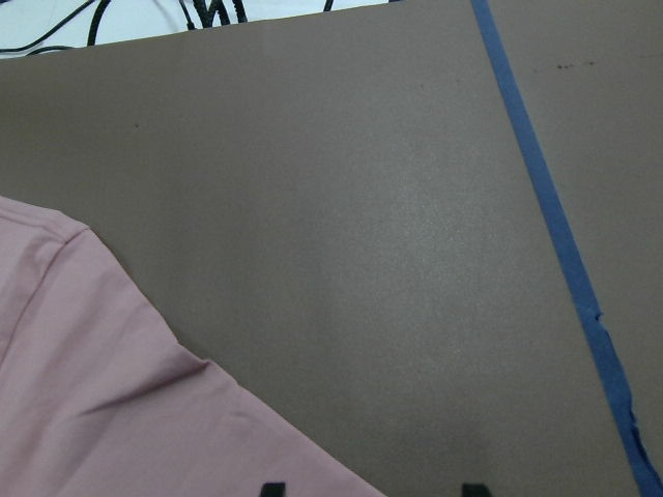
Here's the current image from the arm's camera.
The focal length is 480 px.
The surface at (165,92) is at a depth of 293 mm.
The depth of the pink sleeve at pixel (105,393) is 208 mm.
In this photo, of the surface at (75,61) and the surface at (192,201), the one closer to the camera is the surface at (192,201).
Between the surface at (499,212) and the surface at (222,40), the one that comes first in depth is the surface at (499,212).
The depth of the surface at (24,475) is 195 mm.
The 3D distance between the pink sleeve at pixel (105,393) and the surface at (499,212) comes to 199 mm.
